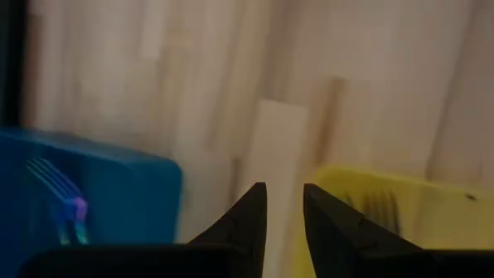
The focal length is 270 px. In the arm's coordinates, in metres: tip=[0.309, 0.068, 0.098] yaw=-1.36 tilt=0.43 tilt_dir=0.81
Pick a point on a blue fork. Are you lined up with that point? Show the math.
Blue fork: at (69, 207)
Where the gripper would land: (314, 176)
Gap right in the picture ≈ -0.242 m
Gap up in the picture ≈ -0.034 m
Picture right, in the arm's axes = (cos(yaw), sin(yaw)) = (cos(-1.36), sin(-1.36)) = (0.209, -0.978)
Picture up, in the arm's axes = (-sin(yaw), cos(yaw)) = (0.978, 0.209)
Move = gap right × picture right + gap up × picture up = -0.242 × (0.209, -0.978) + (-0.034) × (0.978, 0.209) = (-0.084, 0.230) m
Goal = tip + move = (0.309, 0.068) + (-0.084, 0.230) = (0.225, 0.298) m
Length of the move = √((-0.084)² + 0.230²) = 0.245 m
Lined up (within 0.02 m)? 0.245 ≥ 0.02, so no
